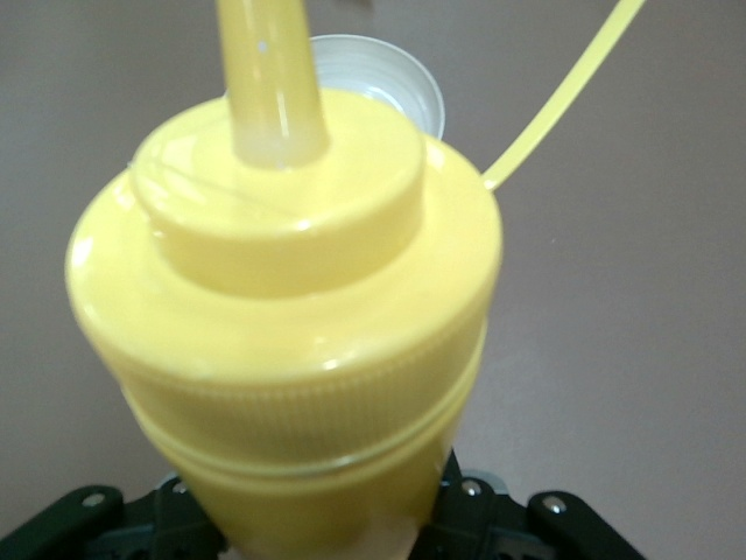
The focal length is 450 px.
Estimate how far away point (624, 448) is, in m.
0.291
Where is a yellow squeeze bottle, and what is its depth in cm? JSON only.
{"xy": [281, 277], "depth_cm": 7.5}
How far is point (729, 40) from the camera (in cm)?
41.6
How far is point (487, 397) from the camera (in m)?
0.310
